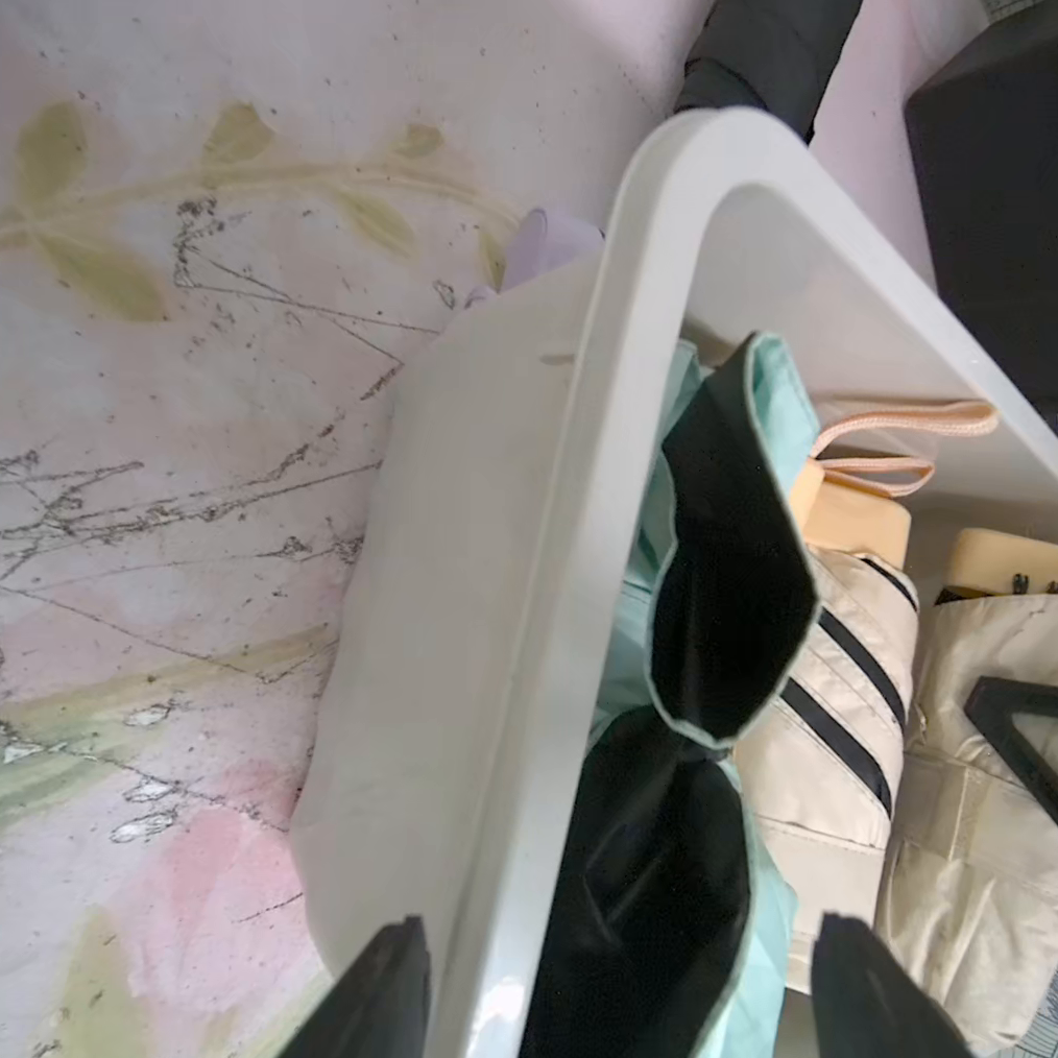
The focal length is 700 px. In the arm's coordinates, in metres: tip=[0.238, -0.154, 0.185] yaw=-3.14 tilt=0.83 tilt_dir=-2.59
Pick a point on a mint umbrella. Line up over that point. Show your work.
Mint umbrella: at (663, 931)
Where the gripper would land: (535, 903)
Gap right in the picture ≈ 0.034 m
Gap up in the picture ≈ -0.020 m
Picture right, in the arm's axes = (cos(yaw), sin(yaw)) = (cos(-3.14), sin(-3.14)) = (-1.000, -0.002)
Picture up, in the arm's axes = (-sin(yaw), cos(yaw)) = (0.002, -1.000)
Move = gap right × picture right + gap up × picture up = 0.034 × (-1.000, -0.002) + (-0.020) × (0.002, -1.000) = (-0.034, 0.020) m
Goal = tip + move = (0.238, -0.154) + (-0.034, 0.020) = (0.204, -0.134) m
Length of the move = √((-0.034)² + 0.020²) = 0.039 m
Lined up to begin with (within 0.02 m)? 0.039 ≥ 0.02, so no
